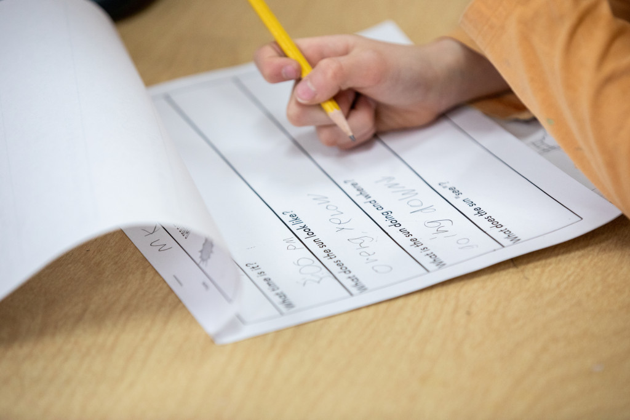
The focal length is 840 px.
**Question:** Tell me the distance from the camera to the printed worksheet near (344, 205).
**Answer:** 18.9 inches.

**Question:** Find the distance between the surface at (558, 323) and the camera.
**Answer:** 16.3 inches.

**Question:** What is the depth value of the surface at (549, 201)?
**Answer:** 18.6 inches.

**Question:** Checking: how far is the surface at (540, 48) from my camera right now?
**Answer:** 18.6 inches.

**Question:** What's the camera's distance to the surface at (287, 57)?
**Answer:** 21.0 inches.

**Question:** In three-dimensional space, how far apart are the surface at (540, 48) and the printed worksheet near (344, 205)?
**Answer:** 5.5 inches.

